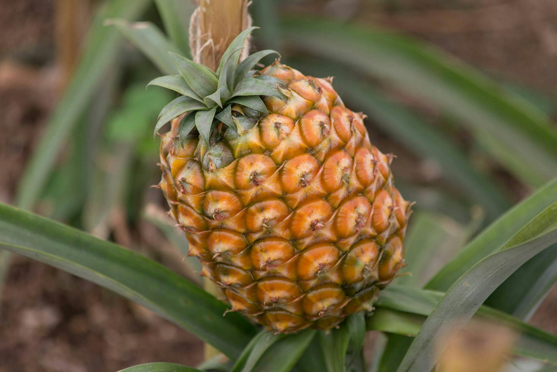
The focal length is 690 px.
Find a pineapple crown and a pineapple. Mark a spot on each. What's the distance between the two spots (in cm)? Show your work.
Pineapple crown: pixel (215, 89), depth ≈ 40.1 cm
Pineapple: pixel (279, 190), depth ≈ 38.5 cm
Gap across the image ≈ 6.9 cm
Depth gap = 40.1 − 38.5 = 1.6 cm
Total distance = √(gap across the image² + depth gap²) = √(6.9² + 1.6²) = 7.1 cm
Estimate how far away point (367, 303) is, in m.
0.42
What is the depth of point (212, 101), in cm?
39.2
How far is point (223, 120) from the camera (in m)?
0.39
